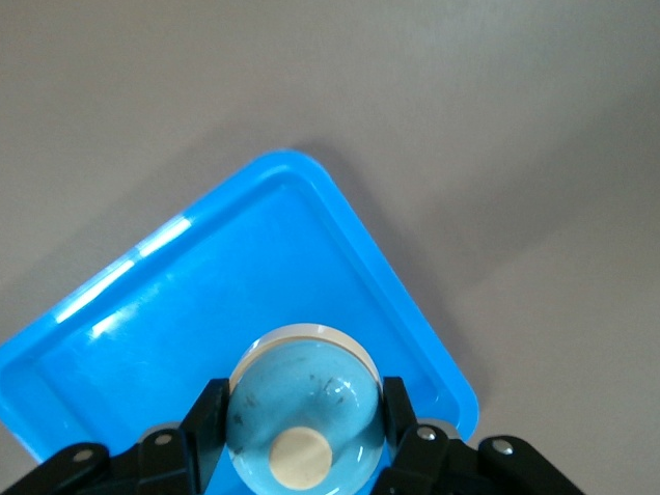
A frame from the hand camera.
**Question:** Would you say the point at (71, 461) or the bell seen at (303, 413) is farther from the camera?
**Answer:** bell seen at (303, 413)

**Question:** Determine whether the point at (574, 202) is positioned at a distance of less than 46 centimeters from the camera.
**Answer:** yes

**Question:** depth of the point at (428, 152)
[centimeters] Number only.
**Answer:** 29.5

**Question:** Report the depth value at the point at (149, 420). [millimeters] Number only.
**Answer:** 342

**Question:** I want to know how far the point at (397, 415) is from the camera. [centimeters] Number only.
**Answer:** 12.5

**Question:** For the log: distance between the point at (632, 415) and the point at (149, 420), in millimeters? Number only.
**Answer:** 403

